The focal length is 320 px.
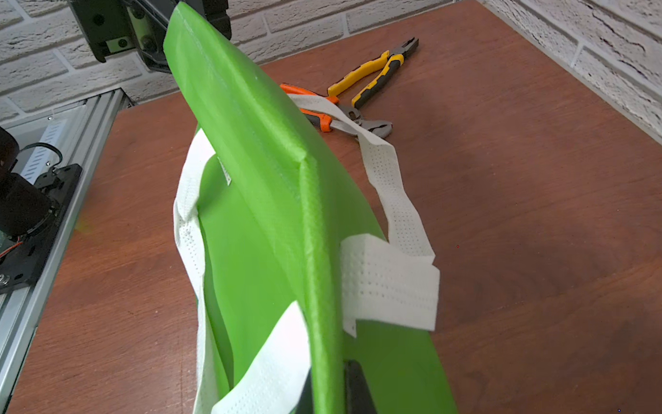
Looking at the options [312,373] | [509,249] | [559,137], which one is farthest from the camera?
[559,137]

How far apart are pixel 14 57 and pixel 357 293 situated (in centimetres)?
78.9

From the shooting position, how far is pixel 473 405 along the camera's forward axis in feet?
0.785

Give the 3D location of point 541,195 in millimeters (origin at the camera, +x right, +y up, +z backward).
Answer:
(213, 10, -323)

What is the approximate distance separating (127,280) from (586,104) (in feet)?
1.884

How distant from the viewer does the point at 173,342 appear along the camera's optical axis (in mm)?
322

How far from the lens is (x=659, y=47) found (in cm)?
33.1

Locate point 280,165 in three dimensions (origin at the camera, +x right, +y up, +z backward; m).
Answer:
(-0.017, 0.013, -0.108)

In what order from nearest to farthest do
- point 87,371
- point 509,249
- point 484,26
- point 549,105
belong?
1. point 509,249
2. point 87,371
3. point 549,105
4. point 484,26

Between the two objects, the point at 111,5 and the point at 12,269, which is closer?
the point at 111,5

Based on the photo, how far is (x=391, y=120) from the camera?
433 mm

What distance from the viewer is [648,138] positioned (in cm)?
33.5

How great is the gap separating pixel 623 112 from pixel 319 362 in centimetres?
49.9

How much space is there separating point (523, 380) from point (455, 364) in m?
0.048

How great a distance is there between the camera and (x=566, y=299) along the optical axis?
265 mm

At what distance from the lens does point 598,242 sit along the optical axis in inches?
11.23

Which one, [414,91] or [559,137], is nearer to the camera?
[559,137]

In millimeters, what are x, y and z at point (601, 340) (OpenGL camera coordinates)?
(206, -95, -245)

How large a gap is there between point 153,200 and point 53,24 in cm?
37.6

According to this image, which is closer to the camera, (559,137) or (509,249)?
(509,249)

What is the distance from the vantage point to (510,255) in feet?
0.970

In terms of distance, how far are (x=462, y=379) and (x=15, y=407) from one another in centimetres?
41.5

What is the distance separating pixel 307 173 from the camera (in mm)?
94
